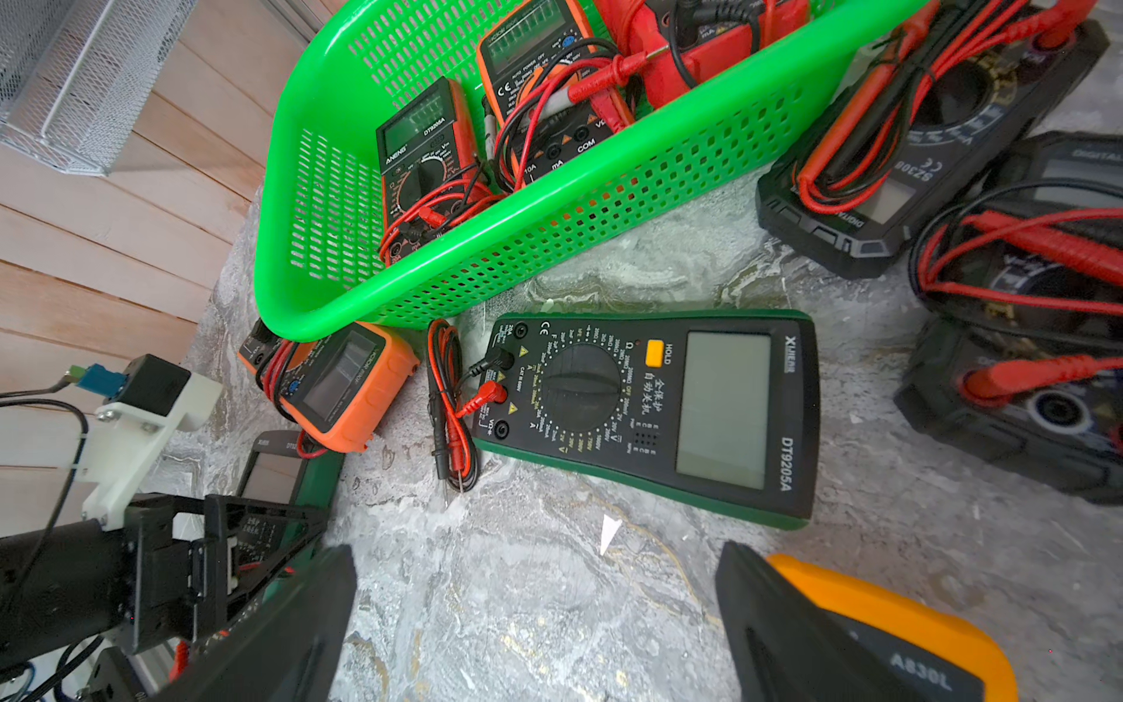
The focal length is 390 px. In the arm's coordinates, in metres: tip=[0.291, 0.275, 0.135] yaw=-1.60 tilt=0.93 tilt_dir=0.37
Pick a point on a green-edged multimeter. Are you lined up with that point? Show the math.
Green-edged multimeter: pixel (644, 413)
Where the gripper would land if it went straight down: (656, 540)
Gap right in the picture ≈ 0.005 m, after correcting for the viewing angle (in raw pixels, the point is left of the landing spot)
Gap up in the picture ≈ 0.054 m
Picture right, in the arm's axes = (cos(yaw), sin(yaw)) = (cos(-1.60), sin(-1.60)) = (-0.029, -1.000)
Picture up, in the arm's axes = (-sin(yaw), cos(yaw)) = (1.000, -0.029)
Move = gap right × picture right + gap up × picture up = 0.005 × (-0.029, -1.000) + 0.054 × (1.000, -0.029) = (0.054, -0.007) m
Target = tip + move = (0.291, 0.275) + (0.054, -0.007) = (0.345, 0.268) m
Length of the move = √(0.054² + (-0.007)²) = 0.054 m
Lined up (within 0.02 m)? 0.054 ≥ 0.02, so no
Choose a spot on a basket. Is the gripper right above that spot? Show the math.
Basket: pixel (547, 200)
Where the gripper would land if it went straight down: (656, 540)
Gap right in the picture ≈ -0.012 m
Gap up in the picture ≈ 0.127 m
Picture right, in the arm's axes = (cos(yaw), sin(yaw)) = (cos(-1.60), sin(-1.60)) = (-0.029, -1.000)
Picture up, in the arm's axes = (-sin(yaw), cos(yaw)) = (1.000, -0.029)
Move = gap right × picture right + gap up × picture up = -0.012 × (-0.029, -1.000) + 0.127 × (1.000, -0.029) = (0.127, 0.008) m
Target = tip + move = (0.291, 0.275) + (0.127, 0.008) = (0.418, 0.283) m
Length of the move = √(0.127² + 0.008²) = 0.127 m
Lined up (within 0.02 m)? 0.127 ≥ 0.02, so no
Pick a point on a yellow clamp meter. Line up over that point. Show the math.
Yellow clamp meter: pixel (881, 625)
Where the gripper would land if it went straight down: (656, 540)
Gap right in the picture ≈ 0.080 m
Gap up in the picture ≈ -0.020 m
Picture right, in the arm's axes = (cos(yaw), sin(yaw)) = (cos(-1.60), sin(-1.60)) = (-0.029, -1.000)
Picture up, in the arm's axes = (-sin(yaw), cos(yaw)) = (1.000, -0.029)
Move = gap right × picture right + gap up × picture up = 0.080 × (-0.029, -1.000) + (-0.020) × (1.000, -0.029) = (-0.022, -0.079) m
Target = tip + move = (0.291, 0.275) + (-0.022, -0.079) = (0.269, 0.196) m
Length of the move = √((-0.022)² + (-0.079)²) = 0.082 m
Lined up before moving (within 0.02 m)? 0.082 ≥ 0.02, so no
